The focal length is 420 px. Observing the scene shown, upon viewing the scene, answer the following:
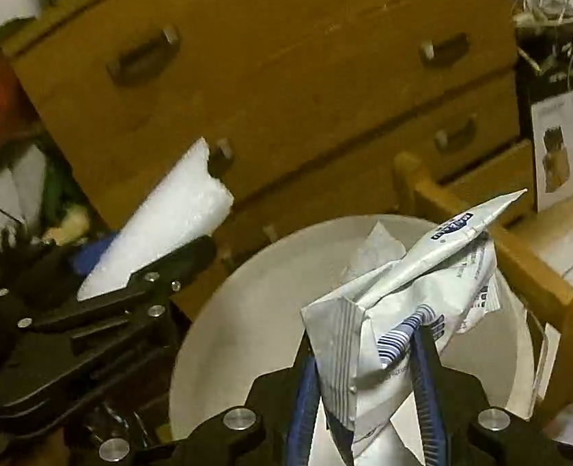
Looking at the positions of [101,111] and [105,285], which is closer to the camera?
[105,285]

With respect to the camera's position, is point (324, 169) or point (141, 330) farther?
point (324, 169)

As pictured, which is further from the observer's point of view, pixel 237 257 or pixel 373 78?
pixel 237 257

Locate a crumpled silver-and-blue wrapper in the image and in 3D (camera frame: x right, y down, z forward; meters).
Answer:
(401,313), at (0.036, 0.026, 0.128)

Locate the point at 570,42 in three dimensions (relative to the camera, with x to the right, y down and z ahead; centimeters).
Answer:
(59.0, -42.0, 68.0)

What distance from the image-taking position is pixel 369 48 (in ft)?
1.946

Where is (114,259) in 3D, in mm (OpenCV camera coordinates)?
(-88, 13, 201)

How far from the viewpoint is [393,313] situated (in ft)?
0.419

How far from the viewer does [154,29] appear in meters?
0.489

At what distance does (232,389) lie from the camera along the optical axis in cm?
33.8

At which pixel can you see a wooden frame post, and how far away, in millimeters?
[511, 259], 267 millimeters

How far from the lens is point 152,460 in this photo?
7.8 cm

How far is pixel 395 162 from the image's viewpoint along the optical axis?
377 mm

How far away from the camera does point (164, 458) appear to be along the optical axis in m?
0.079

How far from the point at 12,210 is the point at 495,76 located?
2.884 ft

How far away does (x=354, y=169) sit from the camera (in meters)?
0.706

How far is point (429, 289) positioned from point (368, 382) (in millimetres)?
42

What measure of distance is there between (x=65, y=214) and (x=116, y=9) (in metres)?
0.322

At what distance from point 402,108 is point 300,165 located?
19.9 centimetres
